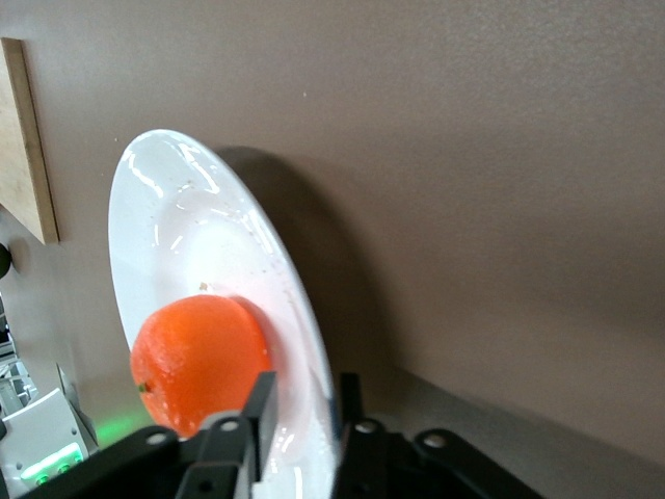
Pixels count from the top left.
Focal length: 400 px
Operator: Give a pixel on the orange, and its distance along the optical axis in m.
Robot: (x=192, y=359), 0.175 m
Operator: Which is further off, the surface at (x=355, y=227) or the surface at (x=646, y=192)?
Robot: the surface at (x=355, y=227)
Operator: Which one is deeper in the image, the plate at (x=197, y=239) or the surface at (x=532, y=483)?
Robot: the plate at (x=197, y=239)
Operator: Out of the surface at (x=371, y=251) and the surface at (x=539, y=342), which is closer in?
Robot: the surface at (x=539, y=342)
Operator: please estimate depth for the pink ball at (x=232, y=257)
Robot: not found
